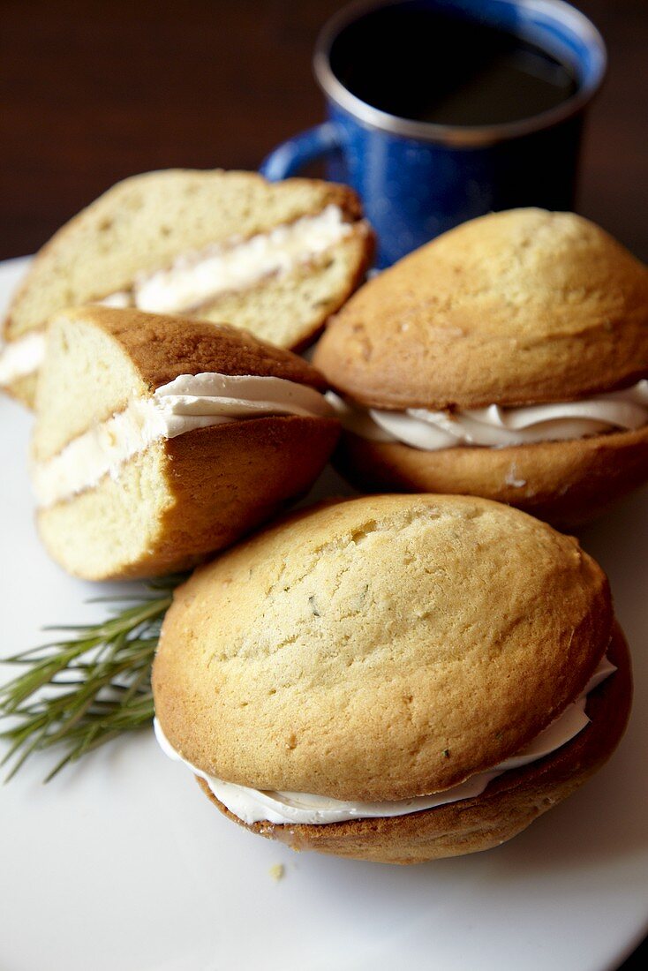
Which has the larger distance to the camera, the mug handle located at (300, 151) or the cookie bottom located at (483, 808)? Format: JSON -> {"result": "mug handle"}
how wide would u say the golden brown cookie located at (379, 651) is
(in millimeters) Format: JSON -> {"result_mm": 86}
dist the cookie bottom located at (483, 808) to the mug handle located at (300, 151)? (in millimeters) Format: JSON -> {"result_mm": 224}
